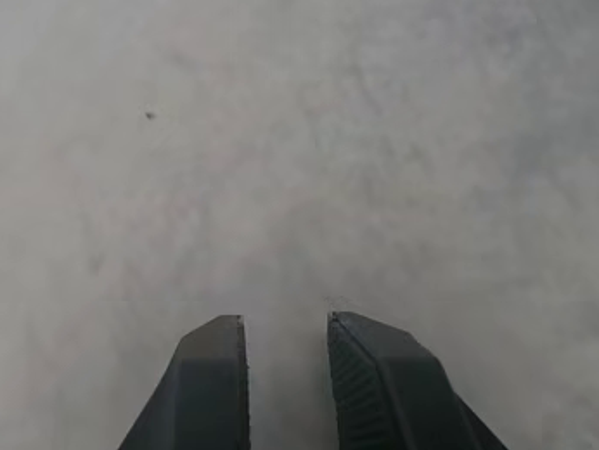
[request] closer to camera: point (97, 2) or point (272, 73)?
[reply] Point (272, 73).
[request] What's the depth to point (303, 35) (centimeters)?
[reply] About 15.1 cm.
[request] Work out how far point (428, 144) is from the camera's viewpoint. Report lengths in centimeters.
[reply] About 12.5 cm.
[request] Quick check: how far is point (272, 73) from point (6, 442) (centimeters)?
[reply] About 9.2 cm.
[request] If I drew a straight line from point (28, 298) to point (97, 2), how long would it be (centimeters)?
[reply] About 9.2 cm.
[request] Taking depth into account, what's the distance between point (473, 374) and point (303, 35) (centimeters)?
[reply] About 8.4 cm.
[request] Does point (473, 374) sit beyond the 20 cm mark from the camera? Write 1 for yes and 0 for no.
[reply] 0
